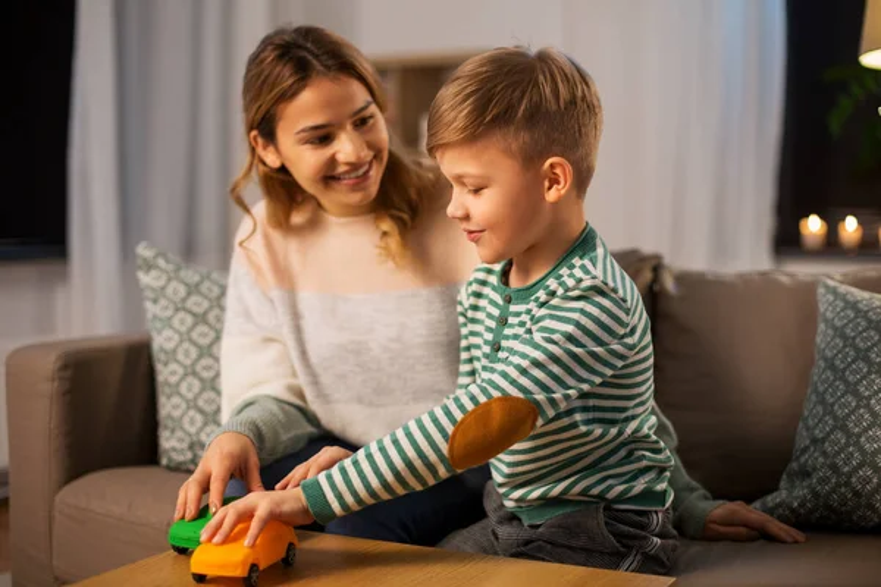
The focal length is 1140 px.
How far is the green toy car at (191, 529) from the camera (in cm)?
128.2
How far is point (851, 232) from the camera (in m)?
3.53
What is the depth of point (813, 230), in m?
3.59
